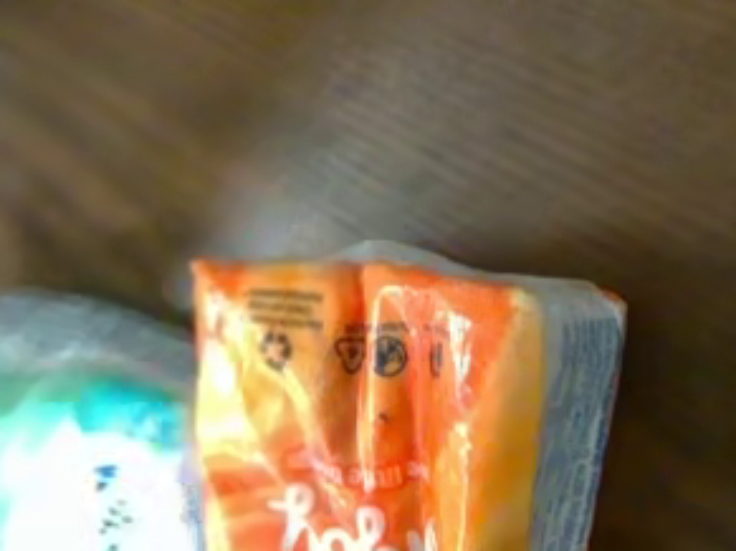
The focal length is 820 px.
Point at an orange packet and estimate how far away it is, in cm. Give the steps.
Pixel: (410, 377)
Opposite edges: (206, 514), (590, 514)
Apparent span = 590 − 206 = 384 px
Real span ≈ 4.6 cm
Distance = focal length × real span / apparent span = 820 × 4.6 / 384 = 9.8 cm
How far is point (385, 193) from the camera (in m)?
0.118
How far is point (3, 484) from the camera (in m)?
0.127
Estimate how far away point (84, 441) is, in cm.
12.1
